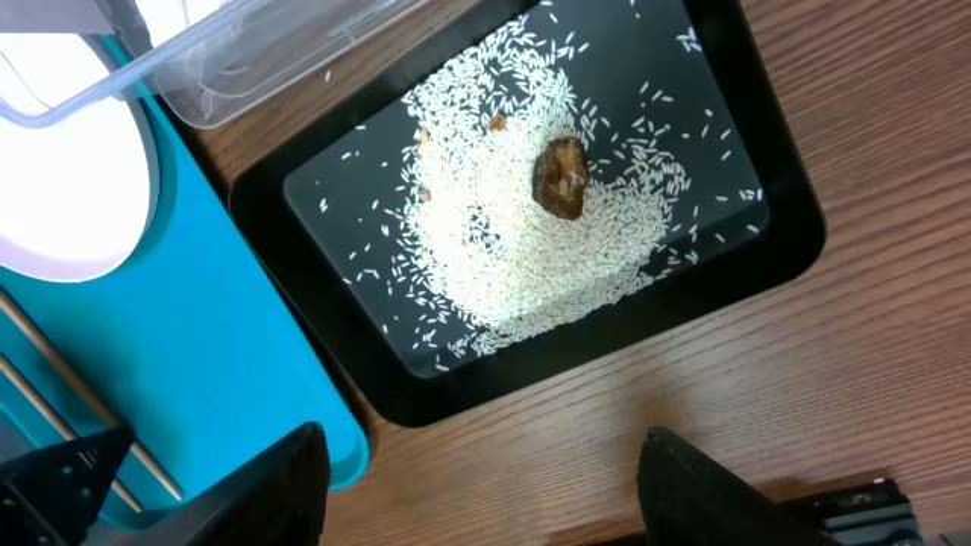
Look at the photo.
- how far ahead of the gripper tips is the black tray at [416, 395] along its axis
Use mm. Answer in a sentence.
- Measured along the approach axis, the fingertips are short of the black tray at [416, 395] by 201 millimetres.
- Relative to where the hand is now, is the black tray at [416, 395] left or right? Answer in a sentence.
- Relative to my fingers, the black tray at [416, 395] is on my left.
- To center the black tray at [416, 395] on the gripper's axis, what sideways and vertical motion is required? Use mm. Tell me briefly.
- The gripper should go 46 millimetres left and 148 millimetres down.
